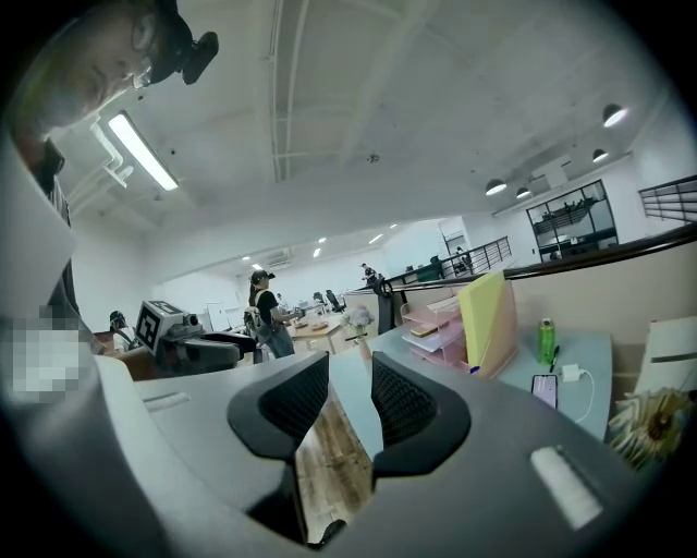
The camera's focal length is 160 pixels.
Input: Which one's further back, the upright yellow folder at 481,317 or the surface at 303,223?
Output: the surface at 303,223
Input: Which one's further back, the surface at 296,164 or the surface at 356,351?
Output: the surface at 296,164
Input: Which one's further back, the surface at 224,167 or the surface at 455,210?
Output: the surface at 455,210
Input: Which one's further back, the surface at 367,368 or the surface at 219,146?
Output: the surface at 219,146
